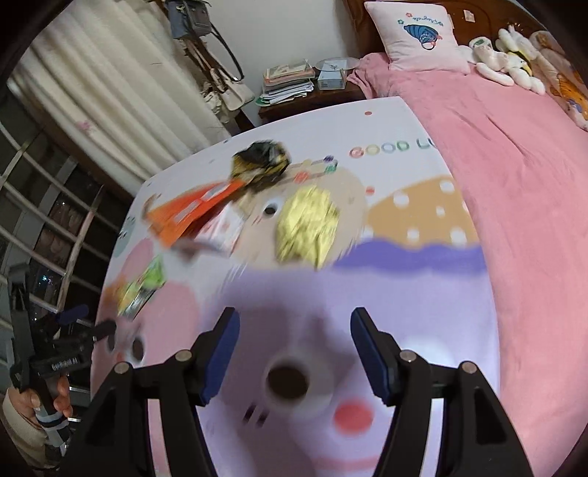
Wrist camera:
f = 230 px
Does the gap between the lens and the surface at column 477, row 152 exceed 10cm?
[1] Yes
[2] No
1

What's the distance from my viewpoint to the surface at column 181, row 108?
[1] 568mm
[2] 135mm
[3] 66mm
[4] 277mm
1

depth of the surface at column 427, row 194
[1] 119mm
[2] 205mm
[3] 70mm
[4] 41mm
2

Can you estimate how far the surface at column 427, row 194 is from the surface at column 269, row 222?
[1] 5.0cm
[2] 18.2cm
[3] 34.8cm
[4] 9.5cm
2

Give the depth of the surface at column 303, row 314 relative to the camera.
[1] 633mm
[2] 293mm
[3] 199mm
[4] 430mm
3

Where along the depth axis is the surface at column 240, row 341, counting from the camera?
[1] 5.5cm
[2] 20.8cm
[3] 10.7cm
2

